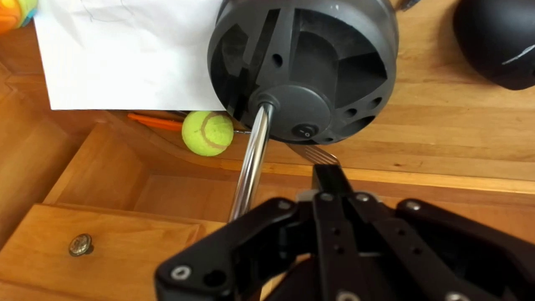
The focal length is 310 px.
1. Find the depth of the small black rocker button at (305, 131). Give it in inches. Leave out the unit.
10.1
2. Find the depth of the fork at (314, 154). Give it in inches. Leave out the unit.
16.0
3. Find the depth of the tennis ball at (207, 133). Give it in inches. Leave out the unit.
14.1
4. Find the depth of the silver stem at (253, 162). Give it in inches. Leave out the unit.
8.1
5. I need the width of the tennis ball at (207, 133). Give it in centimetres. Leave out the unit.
6.3
